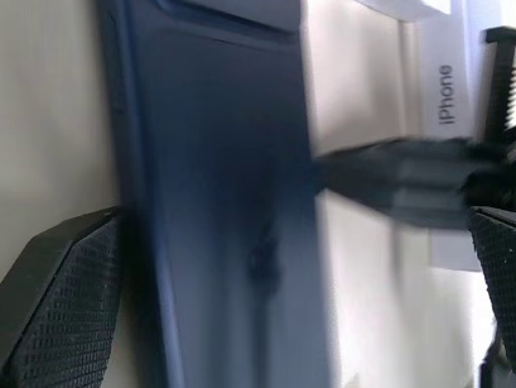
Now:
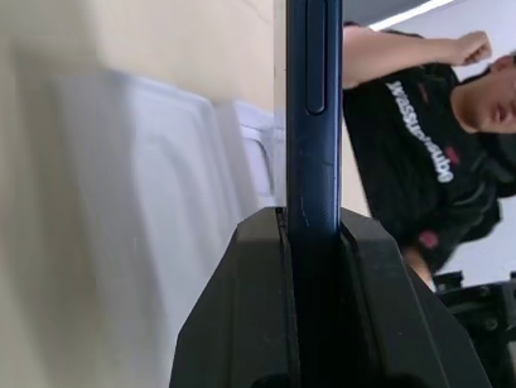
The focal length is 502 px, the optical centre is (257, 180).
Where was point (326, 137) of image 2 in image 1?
moved
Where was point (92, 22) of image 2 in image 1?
out of view
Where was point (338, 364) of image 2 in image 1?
on the gripper
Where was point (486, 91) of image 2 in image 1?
out of view
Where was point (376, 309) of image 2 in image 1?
on the gripper
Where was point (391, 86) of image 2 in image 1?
out of view
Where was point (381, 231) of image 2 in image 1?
on the gripper
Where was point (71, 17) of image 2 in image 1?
out of view
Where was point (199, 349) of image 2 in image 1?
on the gripper
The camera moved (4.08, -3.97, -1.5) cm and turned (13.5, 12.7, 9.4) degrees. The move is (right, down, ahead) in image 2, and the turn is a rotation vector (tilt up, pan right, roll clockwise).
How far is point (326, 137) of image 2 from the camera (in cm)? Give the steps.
In image 1: it moved, so can't triangulate
Depth by eye ≈ 7.9 cm
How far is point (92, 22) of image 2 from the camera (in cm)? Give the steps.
In image 1: out of view, so can't triangulate
Depth by eye ≈ 23.5 cm
